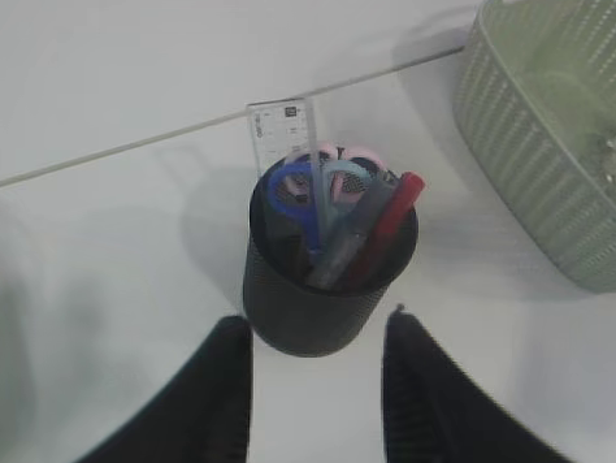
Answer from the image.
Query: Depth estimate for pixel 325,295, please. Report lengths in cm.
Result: approx. 29 centimeters
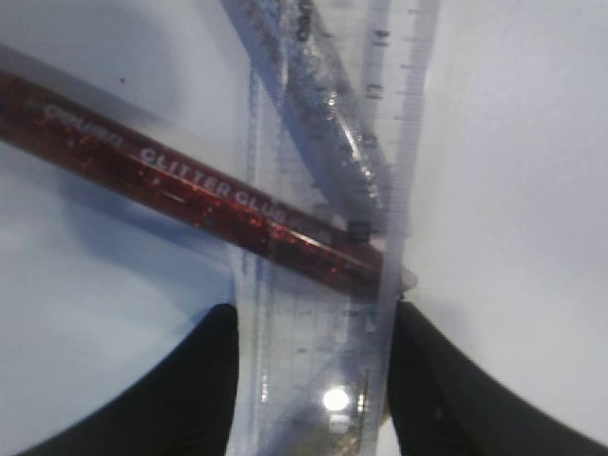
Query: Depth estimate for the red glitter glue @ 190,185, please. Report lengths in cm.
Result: approx. 10 centimeters
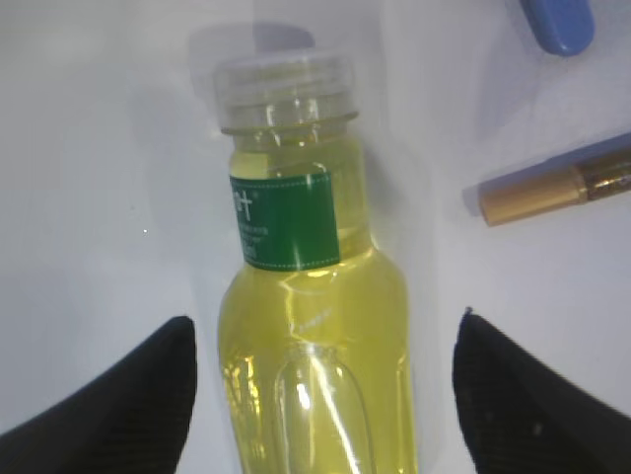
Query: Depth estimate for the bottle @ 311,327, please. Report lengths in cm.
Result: approx. 13 centimeters
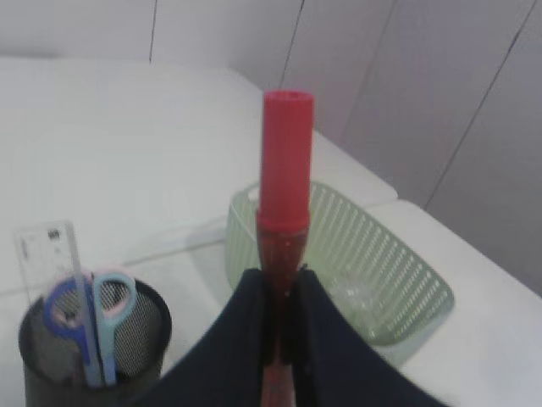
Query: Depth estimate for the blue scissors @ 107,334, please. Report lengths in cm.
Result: approx. 25 centimeters
